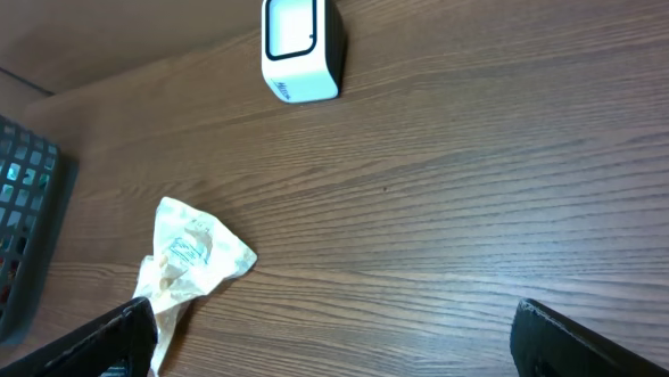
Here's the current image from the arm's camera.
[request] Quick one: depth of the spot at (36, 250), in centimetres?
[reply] 59.3 cm
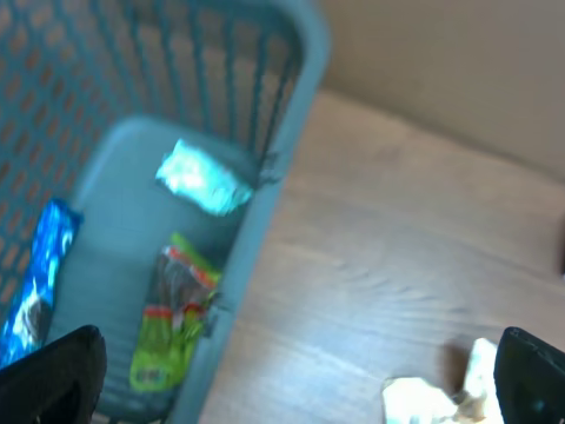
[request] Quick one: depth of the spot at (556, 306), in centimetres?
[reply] 52.9 cm
